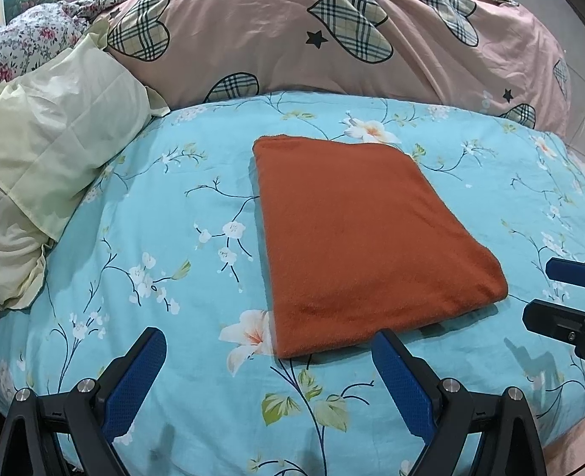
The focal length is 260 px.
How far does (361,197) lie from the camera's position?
0.958ft

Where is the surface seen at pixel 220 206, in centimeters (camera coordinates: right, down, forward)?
(-9.5, -4.2, 33.8)

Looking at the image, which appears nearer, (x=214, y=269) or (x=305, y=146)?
(x=214, y=269)

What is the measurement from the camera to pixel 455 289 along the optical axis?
20.9cm

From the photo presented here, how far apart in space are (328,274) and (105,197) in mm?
379

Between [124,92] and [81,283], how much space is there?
44.0 cm

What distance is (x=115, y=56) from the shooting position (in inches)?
16.95

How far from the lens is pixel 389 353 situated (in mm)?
95

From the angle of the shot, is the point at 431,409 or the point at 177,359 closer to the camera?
the point at 431,409

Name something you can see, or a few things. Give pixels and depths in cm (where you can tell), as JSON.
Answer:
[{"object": "pale pillow", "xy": [32, 162]}, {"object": "cloth", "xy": [363, 242], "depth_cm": 24.6}, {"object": "bed", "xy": [147, 208], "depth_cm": 34.0}]

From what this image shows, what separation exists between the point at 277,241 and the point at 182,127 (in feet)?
1.304

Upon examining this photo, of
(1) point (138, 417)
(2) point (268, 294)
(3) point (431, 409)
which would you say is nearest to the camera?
(3) point (431, 409)

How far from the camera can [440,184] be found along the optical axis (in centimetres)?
38.0

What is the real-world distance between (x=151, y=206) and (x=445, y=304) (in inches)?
15.20

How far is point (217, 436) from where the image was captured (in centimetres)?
15.1

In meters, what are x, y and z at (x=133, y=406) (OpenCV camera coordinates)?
(-0.058, 0.062, 0.069)

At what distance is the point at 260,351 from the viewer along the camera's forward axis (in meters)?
0.202

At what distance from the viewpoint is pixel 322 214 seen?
0.272 m
